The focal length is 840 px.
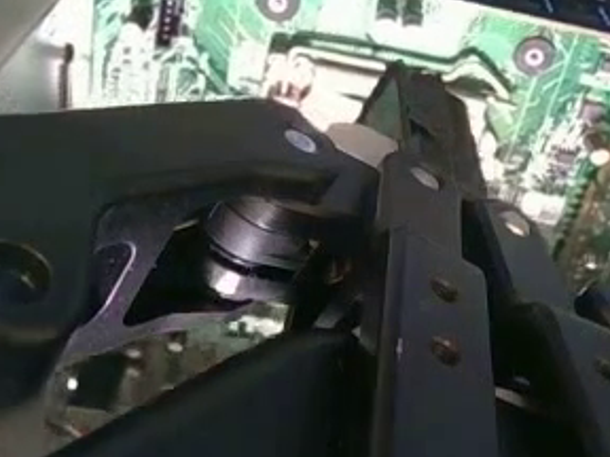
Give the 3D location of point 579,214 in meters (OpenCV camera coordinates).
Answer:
(0.087, -0.004, 0.260)

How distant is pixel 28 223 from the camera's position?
7.7 cm

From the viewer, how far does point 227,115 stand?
109mm

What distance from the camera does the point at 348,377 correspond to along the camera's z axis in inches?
3.29

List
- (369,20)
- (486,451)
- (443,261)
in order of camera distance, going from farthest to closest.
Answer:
(369,20)
(443,261)
(486,451)

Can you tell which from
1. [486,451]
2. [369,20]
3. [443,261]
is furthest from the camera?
[369,20]

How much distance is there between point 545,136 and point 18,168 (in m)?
0.197

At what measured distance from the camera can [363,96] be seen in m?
0.241

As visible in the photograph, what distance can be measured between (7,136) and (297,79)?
0.162 metres

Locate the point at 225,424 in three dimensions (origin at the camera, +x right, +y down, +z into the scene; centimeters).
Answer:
(-0.6, 1.6, 7.4)

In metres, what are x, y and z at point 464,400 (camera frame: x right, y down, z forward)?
(0.015, 0.016, 0.076)

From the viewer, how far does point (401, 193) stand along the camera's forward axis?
0.371ft

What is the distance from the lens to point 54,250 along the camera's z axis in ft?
0.250

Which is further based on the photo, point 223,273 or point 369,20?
point 369,20

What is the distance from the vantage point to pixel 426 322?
0.085 meters

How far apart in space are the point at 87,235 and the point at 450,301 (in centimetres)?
3.9

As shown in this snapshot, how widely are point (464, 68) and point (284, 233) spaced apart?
0.469 ft

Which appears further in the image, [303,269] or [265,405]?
[303,269]

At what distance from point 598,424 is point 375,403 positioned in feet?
0.077

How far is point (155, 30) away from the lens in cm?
23.7

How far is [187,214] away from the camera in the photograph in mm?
100

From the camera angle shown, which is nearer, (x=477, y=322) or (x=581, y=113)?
(x=477, y=322)

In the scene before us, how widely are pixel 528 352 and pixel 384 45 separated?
15.5cm
